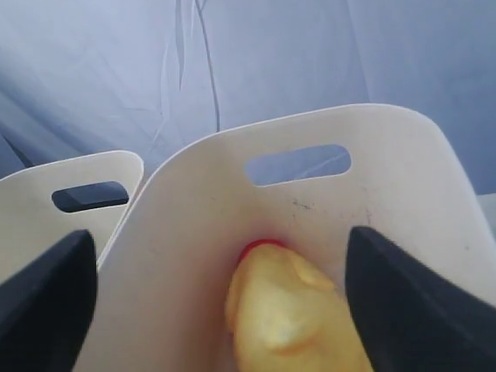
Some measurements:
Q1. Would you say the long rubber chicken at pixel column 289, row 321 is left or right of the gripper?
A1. Right.

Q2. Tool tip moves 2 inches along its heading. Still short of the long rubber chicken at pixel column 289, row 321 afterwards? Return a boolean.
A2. True

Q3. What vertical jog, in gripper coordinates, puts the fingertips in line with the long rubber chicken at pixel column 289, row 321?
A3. Down: 4.0 inches.

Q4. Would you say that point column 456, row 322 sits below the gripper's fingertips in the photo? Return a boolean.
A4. True.

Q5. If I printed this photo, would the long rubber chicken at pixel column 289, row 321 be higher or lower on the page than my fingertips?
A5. Lower.

